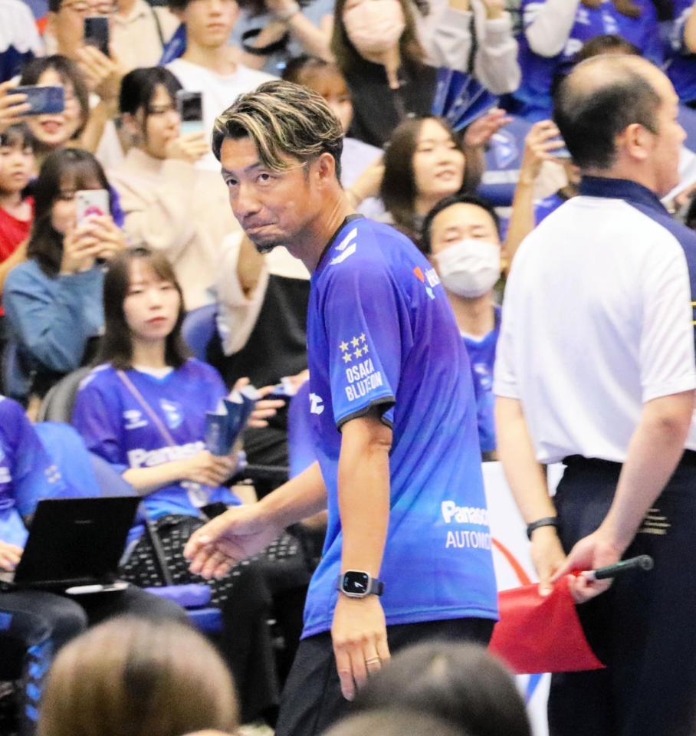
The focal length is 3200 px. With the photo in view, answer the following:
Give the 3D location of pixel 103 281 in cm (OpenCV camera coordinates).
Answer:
(-100, -35, 1305)

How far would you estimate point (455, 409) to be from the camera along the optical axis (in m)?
6.64

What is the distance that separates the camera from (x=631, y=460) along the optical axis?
7379mm

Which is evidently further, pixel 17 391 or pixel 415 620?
pixel 17 391

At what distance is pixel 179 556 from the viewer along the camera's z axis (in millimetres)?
12016

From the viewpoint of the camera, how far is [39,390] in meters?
13.3

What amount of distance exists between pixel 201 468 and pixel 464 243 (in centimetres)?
156

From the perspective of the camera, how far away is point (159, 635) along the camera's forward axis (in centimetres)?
437

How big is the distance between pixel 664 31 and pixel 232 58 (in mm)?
3644

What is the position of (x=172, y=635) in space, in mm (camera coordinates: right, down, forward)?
(-241, 365, 4379)

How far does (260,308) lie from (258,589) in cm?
208

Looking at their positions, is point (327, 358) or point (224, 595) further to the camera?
point (224, 595)

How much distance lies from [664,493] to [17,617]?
3557mm

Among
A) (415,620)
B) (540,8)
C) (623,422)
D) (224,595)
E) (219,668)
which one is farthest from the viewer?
(540,8)

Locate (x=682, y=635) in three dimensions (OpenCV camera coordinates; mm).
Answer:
(791, 633, 7570)

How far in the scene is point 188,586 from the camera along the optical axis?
11.9 m

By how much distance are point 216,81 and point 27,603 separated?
5.77 m

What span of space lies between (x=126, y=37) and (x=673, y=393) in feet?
33.3

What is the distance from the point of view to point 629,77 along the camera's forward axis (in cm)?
789

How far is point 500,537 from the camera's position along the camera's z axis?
1113 cm

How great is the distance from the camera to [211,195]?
14969mm

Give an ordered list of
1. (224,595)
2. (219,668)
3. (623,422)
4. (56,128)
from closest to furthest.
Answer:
(219,668), (623,422), (224,595), (56,128)

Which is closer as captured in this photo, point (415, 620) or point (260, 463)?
point (415, 620)
